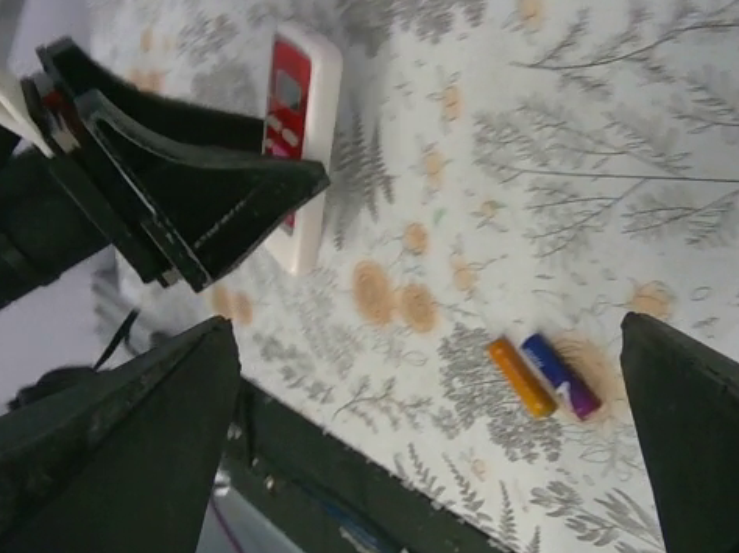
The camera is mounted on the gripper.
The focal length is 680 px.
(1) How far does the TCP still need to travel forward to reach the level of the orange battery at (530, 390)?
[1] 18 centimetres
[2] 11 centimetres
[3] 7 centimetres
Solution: 3
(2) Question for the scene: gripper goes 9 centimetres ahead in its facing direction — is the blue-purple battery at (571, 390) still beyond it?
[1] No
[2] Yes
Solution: 1
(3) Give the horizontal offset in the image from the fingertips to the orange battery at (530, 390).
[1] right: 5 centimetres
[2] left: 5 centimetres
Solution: 1
